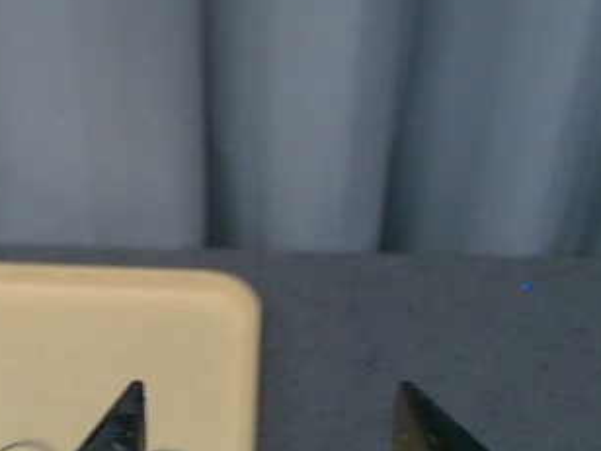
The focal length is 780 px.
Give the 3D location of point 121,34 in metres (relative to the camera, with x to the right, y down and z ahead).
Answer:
(-0.096, -0.103, 0.411)

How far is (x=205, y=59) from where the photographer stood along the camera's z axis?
456 mm

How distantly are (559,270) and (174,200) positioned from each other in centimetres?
24.0

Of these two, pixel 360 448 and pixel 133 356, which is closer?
pixel 360 448

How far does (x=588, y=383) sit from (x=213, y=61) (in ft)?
0.88

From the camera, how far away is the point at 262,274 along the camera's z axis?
48.4 centimetres

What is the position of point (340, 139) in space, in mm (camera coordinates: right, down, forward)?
(22, -50, 463)

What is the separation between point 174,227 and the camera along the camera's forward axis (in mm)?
489

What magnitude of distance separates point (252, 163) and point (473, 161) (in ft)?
0.45

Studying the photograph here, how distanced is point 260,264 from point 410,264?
9.3cm

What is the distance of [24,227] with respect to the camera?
48.7 centimetres

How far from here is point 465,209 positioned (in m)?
0.52

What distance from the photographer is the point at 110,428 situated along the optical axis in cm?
8.6

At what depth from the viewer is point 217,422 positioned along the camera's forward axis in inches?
14.48

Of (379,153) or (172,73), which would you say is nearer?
(172,73)

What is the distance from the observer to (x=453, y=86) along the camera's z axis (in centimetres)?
48.1

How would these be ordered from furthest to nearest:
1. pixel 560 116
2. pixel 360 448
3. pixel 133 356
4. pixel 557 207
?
pixel 557 207, pixel 560 116, pixel 133 356, pixel 360 448

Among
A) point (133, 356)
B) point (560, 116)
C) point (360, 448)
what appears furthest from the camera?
point (560, 116)

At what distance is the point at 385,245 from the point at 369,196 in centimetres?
5.6

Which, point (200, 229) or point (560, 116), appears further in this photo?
point (200, 229)

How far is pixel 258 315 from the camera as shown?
1.406ft

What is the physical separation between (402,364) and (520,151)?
156 mm

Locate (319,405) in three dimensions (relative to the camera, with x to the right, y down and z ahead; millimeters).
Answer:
(8, 88, 388)
